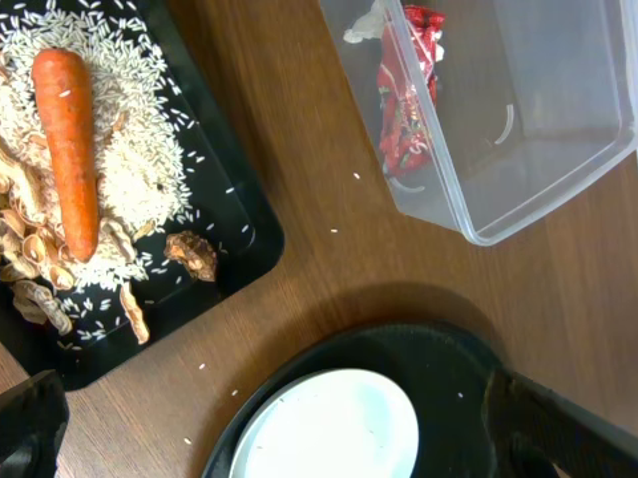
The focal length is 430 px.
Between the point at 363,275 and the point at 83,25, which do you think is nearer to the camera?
the point at 83,25

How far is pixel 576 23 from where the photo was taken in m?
0.351

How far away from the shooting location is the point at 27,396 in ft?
0.251

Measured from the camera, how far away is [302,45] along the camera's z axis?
32.8 centimetres

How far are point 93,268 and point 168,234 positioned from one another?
5.6cm

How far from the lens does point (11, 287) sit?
10.35 inches

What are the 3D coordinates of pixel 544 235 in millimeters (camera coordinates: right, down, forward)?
(237, -3, 478)

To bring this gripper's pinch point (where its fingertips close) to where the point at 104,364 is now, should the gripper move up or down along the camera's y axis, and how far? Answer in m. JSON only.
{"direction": "down", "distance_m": 0.053}

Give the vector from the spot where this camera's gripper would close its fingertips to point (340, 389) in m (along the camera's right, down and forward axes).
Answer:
(0.029, 0.103, 0.300)

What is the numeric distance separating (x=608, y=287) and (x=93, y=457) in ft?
1.872

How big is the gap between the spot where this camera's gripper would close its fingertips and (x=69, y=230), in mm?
228

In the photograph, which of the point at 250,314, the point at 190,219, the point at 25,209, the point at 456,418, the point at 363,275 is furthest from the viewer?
the point at 456,418

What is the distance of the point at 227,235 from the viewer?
1.066 ft

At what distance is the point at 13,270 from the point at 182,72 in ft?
0.563

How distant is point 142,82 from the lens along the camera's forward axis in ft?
0.913

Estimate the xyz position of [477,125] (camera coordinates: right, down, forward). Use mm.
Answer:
(145, -104, 411)

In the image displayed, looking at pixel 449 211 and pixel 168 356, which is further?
pixel 168 356

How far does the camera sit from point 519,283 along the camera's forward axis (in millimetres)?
474

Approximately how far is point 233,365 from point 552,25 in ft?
1.245

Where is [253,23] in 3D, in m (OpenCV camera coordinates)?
(-0.048, -0.157, 0.309)

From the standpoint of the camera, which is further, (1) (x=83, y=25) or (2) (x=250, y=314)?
(2) (x=250, y=314)

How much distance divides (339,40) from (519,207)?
18.1 centimetres

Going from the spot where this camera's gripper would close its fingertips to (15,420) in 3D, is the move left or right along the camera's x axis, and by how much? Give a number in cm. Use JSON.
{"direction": "left", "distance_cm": 4.5}

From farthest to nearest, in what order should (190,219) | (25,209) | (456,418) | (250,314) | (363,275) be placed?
1. (456,418)
2. (363,275)
3. (250,314)
4. (190,219)
5. (25,209)

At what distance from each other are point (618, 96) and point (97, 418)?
469mm

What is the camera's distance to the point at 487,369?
1.522 feet

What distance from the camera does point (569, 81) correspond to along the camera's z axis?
377mm
